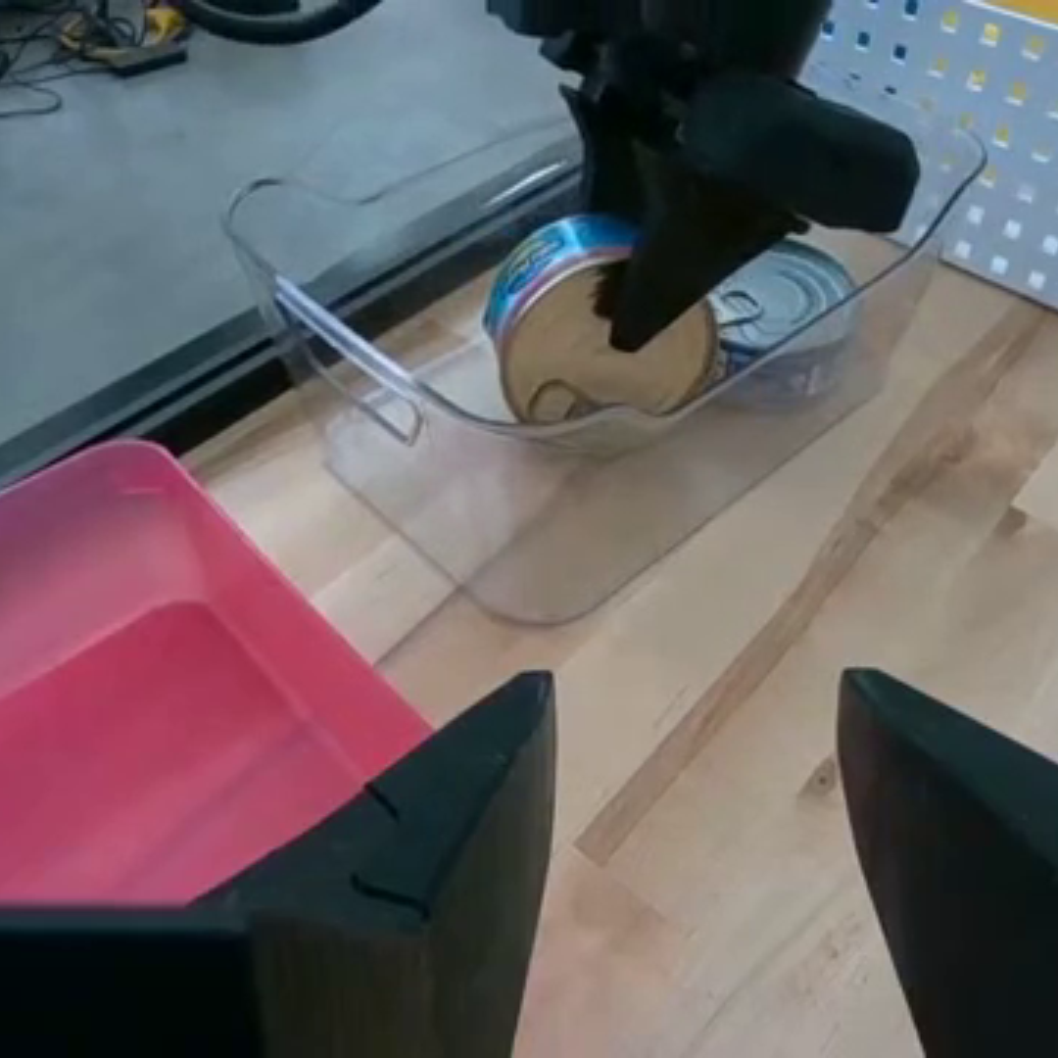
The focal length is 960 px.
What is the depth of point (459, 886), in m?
0.06
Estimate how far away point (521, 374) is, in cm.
34.4
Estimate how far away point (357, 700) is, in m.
0.28
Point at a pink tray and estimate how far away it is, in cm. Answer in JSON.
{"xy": [51, 709], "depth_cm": 30.8}
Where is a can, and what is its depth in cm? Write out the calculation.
Location: (565, 371)
Opposite edges: (592, 215), (607, 405)
Size in the image = √((607 − 592)² + (405 − 215)²) = 191 px
Real size ≈ 7.0 cm
Depth = focal length × real size / size in the image = 960 × 7.0 / 191 = 35.2 cm
